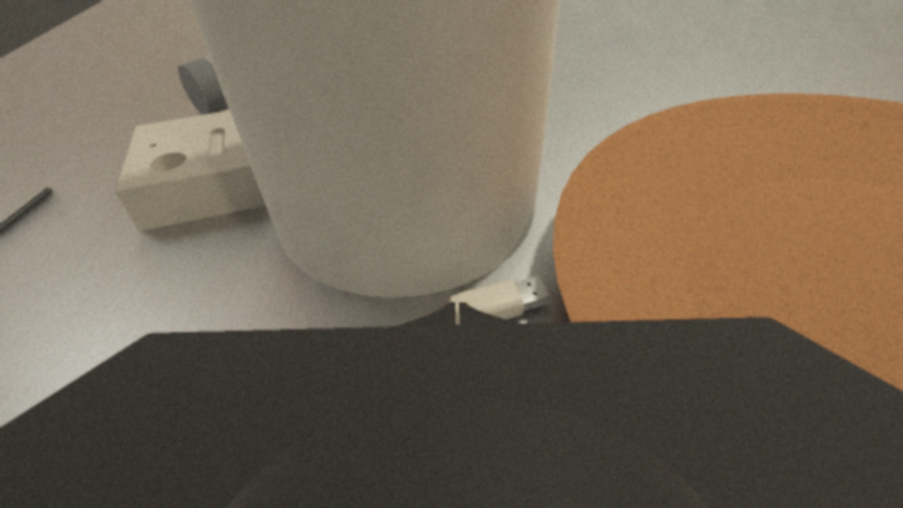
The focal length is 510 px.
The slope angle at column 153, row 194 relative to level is 90 deg.
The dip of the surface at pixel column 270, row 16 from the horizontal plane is 90 deg.
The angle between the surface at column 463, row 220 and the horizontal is 89 deg.
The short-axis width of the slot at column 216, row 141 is 0.008 m.
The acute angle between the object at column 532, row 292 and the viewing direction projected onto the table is 74 deg.
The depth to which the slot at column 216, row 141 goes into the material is 0.003 m.
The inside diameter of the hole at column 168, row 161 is 0.017 m.
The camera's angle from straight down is 47 deg.
